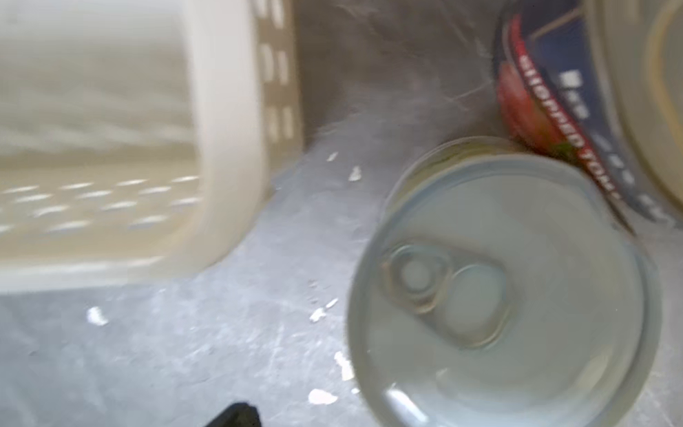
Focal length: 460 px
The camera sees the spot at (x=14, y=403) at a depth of 20.9 cm.
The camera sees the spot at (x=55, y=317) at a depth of 20.0 cm.
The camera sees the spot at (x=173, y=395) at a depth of 19.9 cm.
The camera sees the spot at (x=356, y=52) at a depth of 16.1 cm.
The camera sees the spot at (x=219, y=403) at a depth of 19.7 cm.
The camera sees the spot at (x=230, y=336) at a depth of 19.1 cm.
